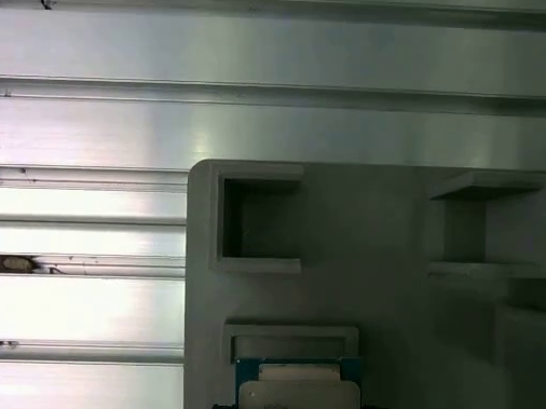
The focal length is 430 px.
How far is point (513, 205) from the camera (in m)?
0.170
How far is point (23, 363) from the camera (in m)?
0.194
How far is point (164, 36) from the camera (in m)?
0.190
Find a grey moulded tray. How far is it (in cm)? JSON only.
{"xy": [491, 226], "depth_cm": 18.6}
